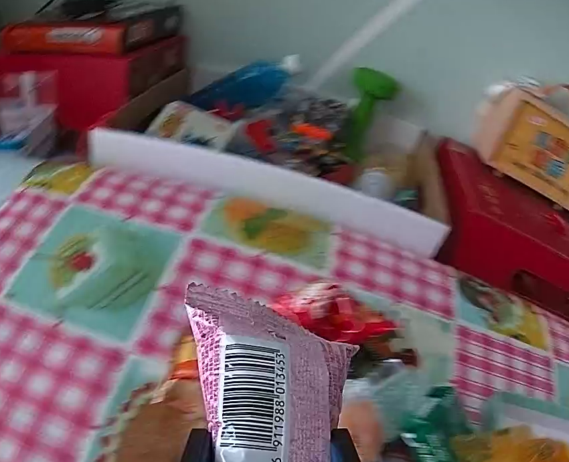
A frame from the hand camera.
[request] how far away is the surface at (513,265) from the camera in this shot
A rough figure will do.
[reply] 48 cm
[request] Tell me how far it is between the pink snack packet located at (267,445) and the surface at (513,265). A rough figure will do.
[reply] 48 cm
[request] Determine the distance from the white foam board located at (254,178) to the surface at (228,273). A rough figure will do.
[reply] 13 cm
[request] Tell me how far into the scene the pink snack packet located at (267,445) sits, measured from the camera. A rough figure will do.
[reply] 10 cm
[request] How far into the scene is the white foam board located at (254,178), counting from the camera? A rough figure will do.
[reply] 43 cm
[request] What's the distance between the surface at (441,296) and the surface at (391,15)? A rough figure will do.
[reply] 46 cm
